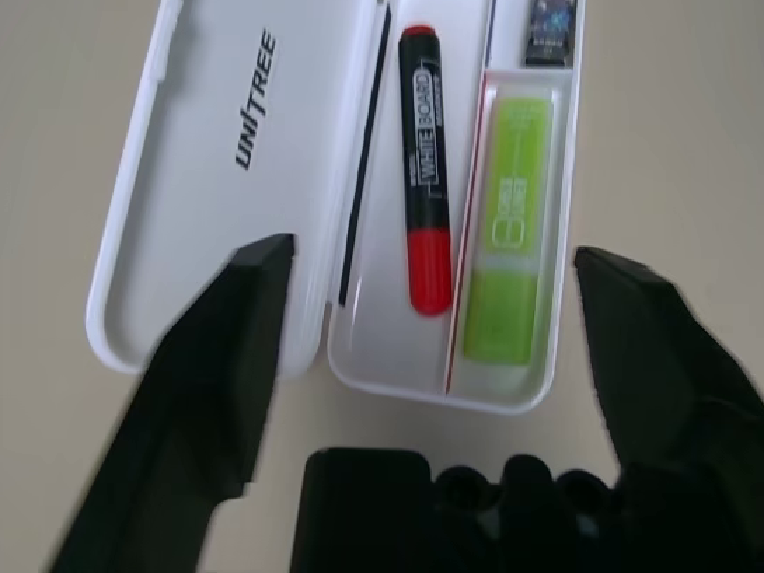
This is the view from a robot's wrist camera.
Operator: What is the real-world size of the red marker at its longest? [mm] Reply in plain English.
Robot: Measured end to end, the red marker is approximately 124 mm.
Operator: Let me know the length of the lime-green highlighter. [mm] Reply in plain English.
Robot: At its longest, the lime-green highlighter measures roughly 107 mm.
Operator: Can you measure the lime-green highlighter at <501, 314> to the red marker at <419, 46>? [mm] Reply in plain English.
Robot: The distance separating the lime-green highlighter at <501, 314> and the red marker at <419, 46> is roughly 118 mm.
